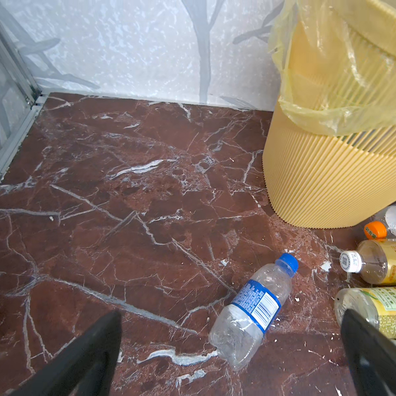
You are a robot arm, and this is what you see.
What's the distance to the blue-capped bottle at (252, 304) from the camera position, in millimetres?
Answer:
About 276 millimetres
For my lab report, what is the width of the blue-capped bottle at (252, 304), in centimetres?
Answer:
About 5.2 centimetres
